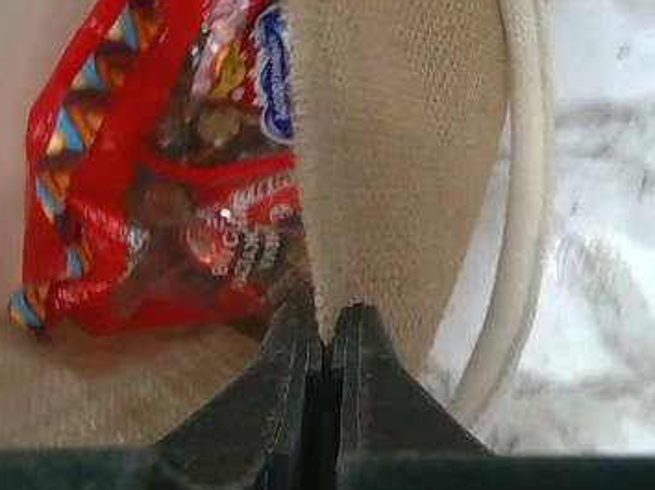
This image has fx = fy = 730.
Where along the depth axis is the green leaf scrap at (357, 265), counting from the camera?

Not visible

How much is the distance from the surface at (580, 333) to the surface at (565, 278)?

About 1.2 inches

